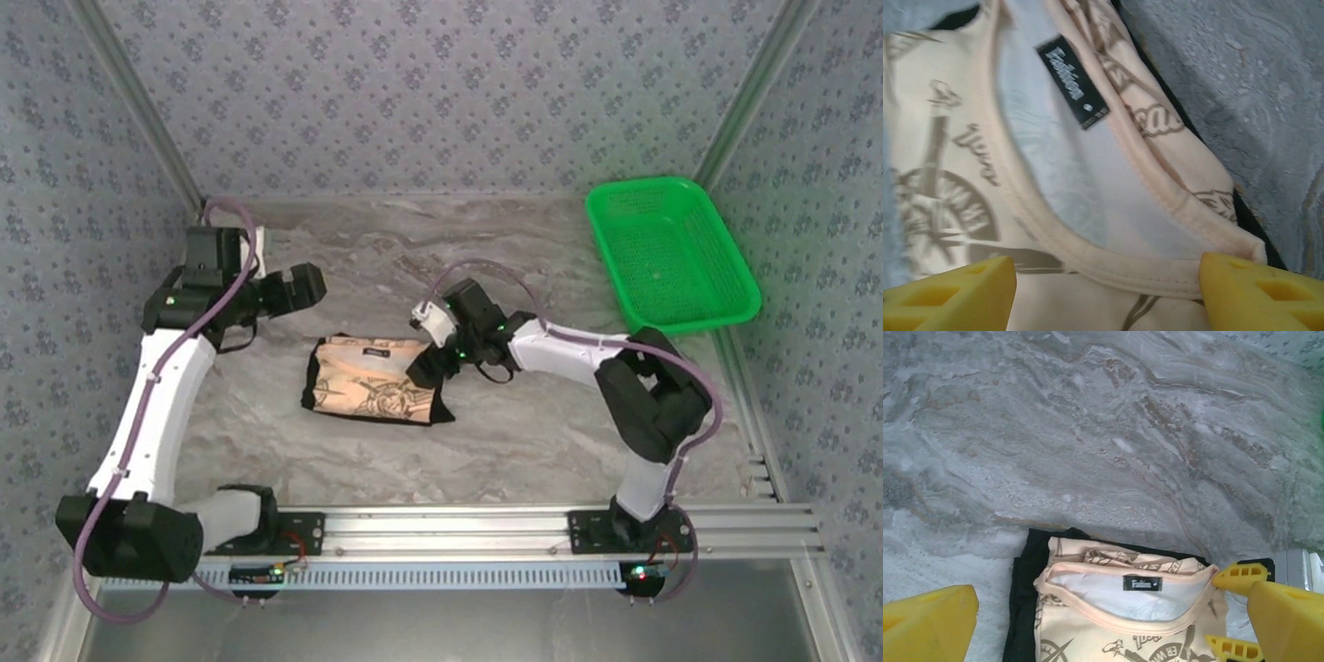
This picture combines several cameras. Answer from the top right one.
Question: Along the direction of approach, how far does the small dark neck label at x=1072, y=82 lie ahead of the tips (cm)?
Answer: 5.8 centimetres

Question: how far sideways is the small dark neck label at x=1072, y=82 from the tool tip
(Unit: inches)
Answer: left 0.6 inches

